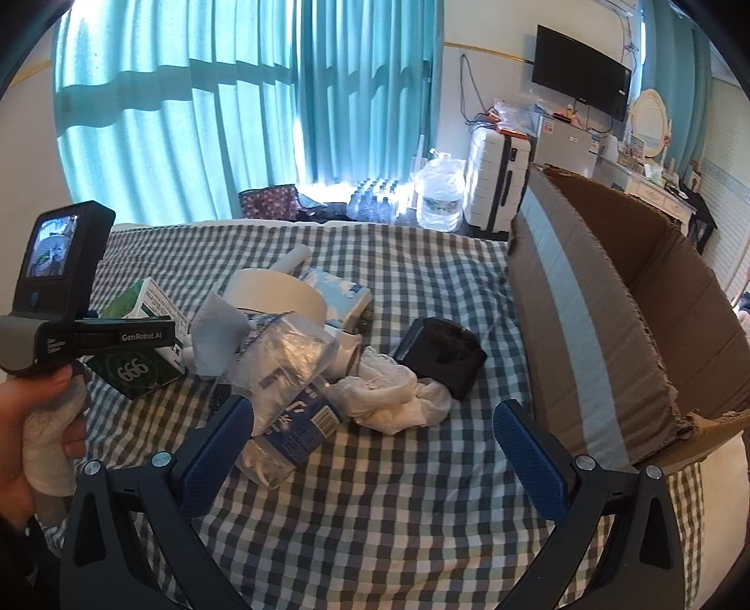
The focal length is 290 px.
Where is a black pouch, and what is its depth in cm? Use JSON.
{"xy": [441, 352], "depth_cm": 23.2}
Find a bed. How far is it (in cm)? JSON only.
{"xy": [375, 507], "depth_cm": 17.4}
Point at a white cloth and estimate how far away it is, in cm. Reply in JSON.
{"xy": [399, 404], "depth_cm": 19.8}
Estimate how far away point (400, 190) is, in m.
1.627
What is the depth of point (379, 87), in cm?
143.3
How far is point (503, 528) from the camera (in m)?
0.150
